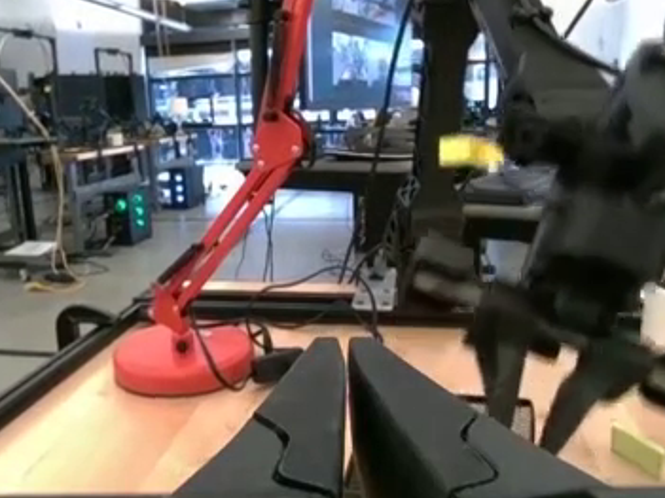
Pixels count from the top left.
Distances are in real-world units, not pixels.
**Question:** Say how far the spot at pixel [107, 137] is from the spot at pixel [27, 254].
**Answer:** 1.12 m

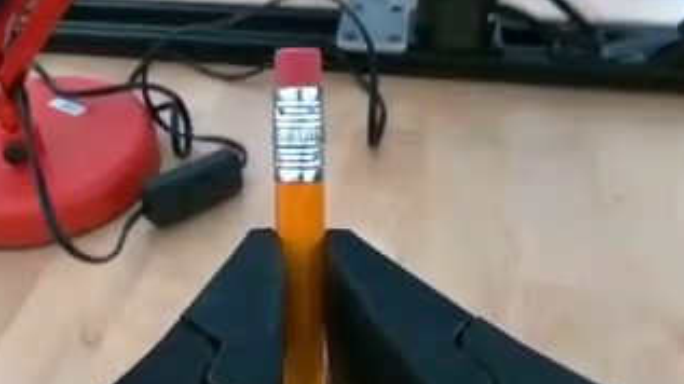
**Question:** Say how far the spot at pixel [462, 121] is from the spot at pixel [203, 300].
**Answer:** 0.39 m

